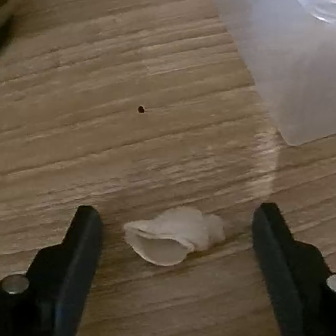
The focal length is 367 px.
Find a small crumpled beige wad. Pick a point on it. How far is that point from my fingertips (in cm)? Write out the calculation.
Where the fingertips would meet: at (178, 217), depth ≈ 13.1 cm
Small crumpled beige wad: at (173, 243), depth ≈ 11.9 cm
Ahead = object depth - fingertip depth = 11.9 - 13.1 = -1.2 cm
Right of the fingertips ≈ -0.2 cm
Down from the fingertips ≈ 0.6 cm
Total distance = √(ahead² + right² + down²) = √((-1.2)² + (-0.2)² + 0.6²) = 1.4 cm
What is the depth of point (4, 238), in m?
0.127
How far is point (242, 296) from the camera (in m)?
0.112
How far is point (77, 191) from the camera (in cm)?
13.8
